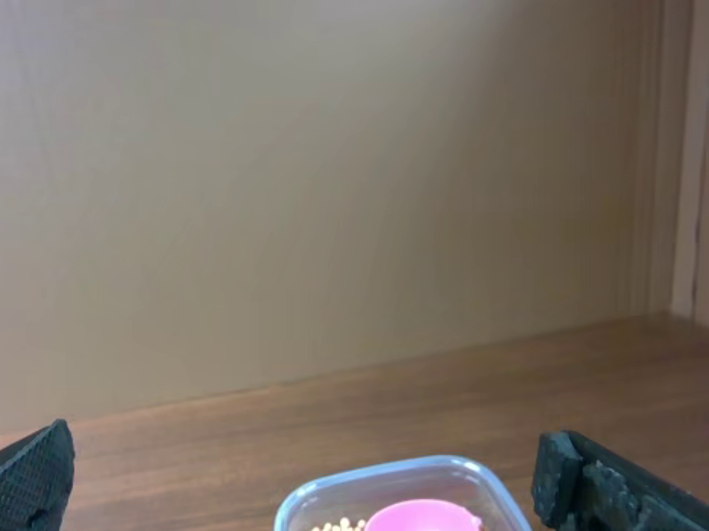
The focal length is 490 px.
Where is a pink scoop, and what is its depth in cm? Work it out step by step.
Position in the image: (424, 522)
Opposite edges: (368, 522), (480, 522)
Span in the image = 480 − 368 = 112 px
Real span ≈ 7.5 cm
Depth = focal length × real span ÷ span in the image = 490 × 7.5 ÷ 112 = 32.8 cm
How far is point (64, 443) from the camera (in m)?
0.092
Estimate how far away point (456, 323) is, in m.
0.667
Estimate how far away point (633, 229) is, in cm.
65.1
